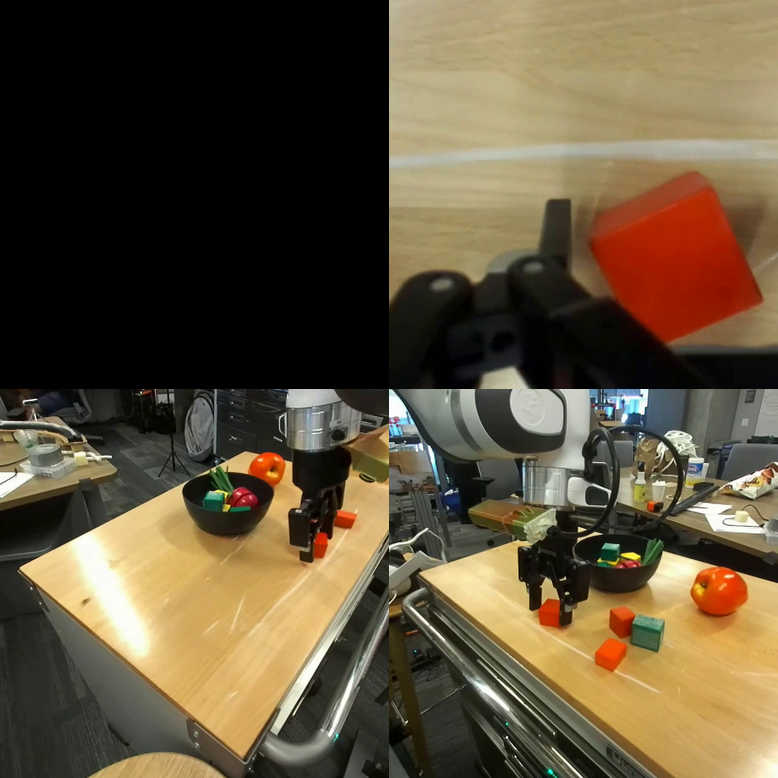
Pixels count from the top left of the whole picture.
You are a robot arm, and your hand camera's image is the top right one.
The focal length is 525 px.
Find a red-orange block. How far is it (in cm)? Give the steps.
Pixel: (675, 262)
Endpoints: (612, 291), (733, 233)
Apparent span = sqrt((733 - 612)**2 + (291 - 233)**2) = 134 px
True span ~ 3.7 cm
Distance from the camera = focal length * true span / apparent span = 525 * 3.7 / 134 = 14.5 cm
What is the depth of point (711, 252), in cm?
14.4
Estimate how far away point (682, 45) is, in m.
0.161
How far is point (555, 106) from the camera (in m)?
0.168
